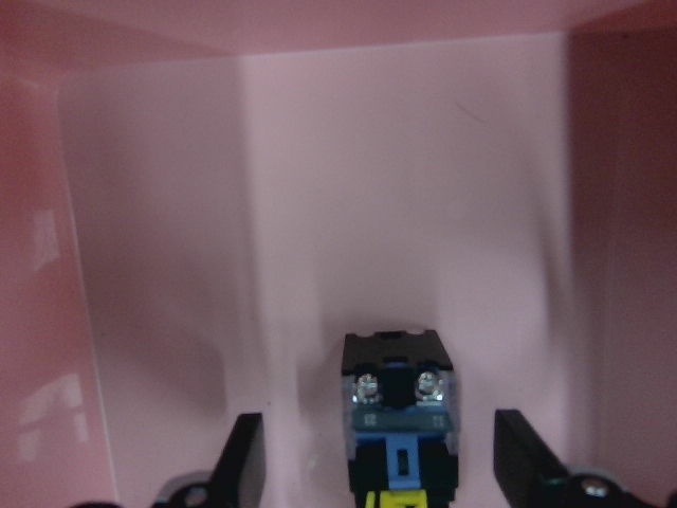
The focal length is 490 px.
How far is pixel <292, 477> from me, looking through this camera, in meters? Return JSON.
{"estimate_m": 0.170}

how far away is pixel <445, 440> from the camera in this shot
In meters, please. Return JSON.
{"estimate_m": 0.130}

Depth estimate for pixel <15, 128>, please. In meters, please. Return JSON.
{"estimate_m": 0.149}

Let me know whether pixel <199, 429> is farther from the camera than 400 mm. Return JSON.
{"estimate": false}

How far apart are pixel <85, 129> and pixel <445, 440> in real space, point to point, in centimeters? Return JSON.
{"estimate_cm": 14.2}

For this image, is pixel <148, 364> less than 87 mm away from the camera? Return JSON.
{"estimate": false}

